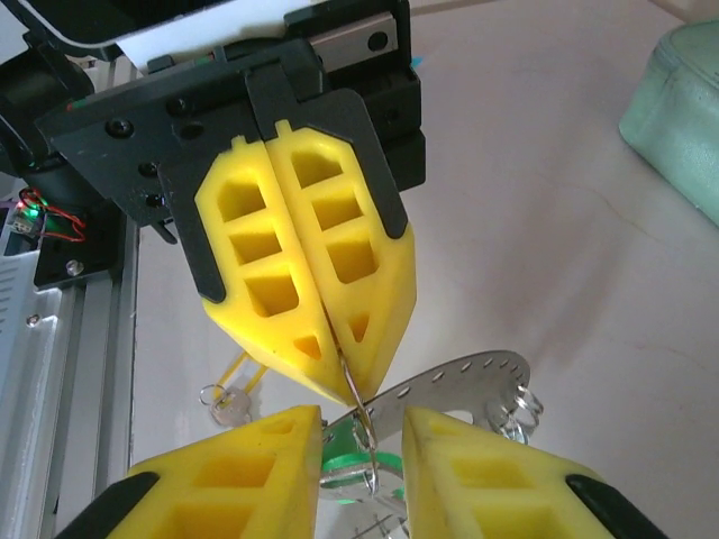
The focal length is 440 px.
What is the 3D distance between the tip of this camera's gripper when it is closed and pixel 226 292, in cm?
4.2

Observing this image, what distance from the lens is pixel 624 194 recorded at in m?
0.392

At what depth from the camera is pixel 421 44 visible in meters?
0.584

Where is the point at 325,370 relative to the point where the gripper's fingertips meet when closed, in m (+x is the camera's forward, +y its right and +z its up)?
(0.002, -0.008, 0.012)

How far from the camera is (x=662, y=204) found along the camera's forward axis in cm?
38.2

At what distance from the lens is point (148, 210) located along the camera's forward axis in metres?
0.140

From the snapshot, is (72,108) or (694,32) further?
(694,32)

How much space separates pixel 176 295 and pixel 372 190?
296 millimetres

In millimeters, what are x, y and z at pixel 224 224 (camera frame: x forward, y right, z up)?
(102, -31, 10)

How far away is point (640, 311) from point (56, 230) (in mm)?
481

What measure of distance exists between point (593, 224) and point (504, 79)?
240 mm

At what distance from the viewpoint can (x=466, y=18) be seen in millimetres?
624

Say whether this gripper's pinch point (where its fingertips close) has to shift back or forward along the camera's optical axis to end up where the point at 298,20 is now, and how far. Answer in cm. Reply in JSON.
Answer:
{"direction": "forward", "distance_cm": 2.7}

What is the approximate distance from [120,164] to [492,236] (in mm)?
309

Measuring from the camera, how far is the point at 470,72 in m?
0.535

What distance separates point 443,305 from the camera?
335mm

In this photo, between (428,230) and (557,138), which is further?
(557,138)

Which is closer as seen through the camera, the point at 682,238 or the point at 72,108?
the point at 72,108

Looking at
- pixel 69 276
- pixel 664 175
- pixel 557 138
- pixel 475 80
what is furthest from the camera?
pixel 475 80

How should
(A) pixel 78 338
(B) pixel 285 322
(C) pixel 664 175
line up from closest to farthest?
(B) pixel 285 322 → (A) pixel 78 338 → (C) pixel 664 175

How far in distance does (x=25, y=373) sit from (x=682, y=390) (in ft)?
1.498

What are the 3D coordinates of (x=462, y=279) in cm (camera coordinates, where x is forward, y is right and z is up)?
(34.8, 8.3, -0.8)

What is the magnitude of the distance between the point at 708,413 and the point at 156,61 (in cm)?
34.7

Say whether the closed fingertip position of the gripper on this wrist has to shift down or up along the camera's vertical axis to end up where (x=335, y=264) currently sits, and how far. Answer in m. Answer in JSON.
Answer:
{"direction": "up", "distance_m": 0.035}

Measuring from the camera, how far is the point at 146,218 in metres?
0.143

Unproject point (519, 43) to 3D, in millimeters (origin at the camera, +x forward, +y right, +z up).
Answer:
(572, 212, 296)

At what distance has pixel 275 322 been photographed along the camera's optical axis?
98 millimetres
